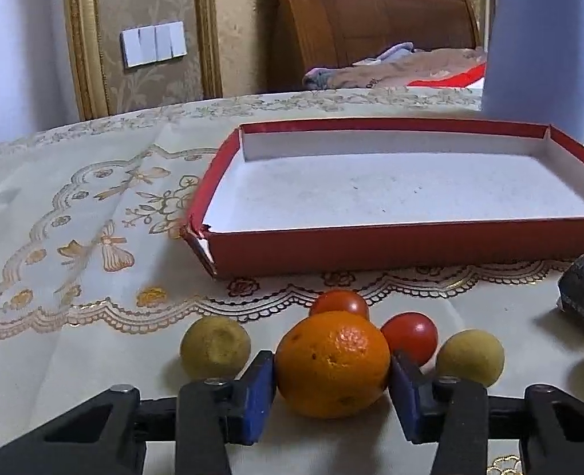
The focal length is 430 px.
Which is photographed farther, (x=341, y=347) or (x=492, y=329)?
(x=492, y=329)

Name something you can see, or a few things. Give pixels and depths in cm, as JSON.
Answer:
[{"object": "table", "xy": [50, 244], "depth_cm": 29.0}, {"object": "yellow-brown fruit", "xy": [214, 348], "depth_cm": 16.6}]

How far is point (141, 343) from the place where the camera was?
197 mm

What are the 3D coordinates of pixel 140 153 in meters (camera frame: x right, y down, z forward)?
(-0.167, -0.092, 0.446)

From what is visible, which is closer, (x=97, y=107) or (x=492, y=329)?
(x=492, y=329)

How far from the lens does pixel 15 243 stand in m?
0.29

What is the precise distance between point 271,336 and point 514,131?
32.5 cm

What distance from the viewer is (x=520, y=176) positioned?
337 mm

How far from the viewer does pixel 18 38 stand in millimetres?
719

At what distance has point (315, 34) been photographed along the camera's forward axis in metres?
1.22

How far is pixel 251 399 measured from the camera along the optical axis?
105 millimetres

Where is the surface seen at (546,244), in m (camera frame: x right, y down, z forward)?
(0.150, 0.003, 0.222)

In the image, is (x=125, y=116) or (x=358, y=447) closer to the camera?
(x=358, y=447)

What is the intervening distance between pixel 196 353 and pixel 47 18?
37.26 inches

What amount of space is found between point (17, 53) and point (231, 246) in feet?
2.85

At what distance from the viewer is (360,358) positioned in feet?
0.42

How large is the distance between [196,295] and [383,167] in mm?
206

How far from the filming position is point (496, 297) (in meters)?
0.21
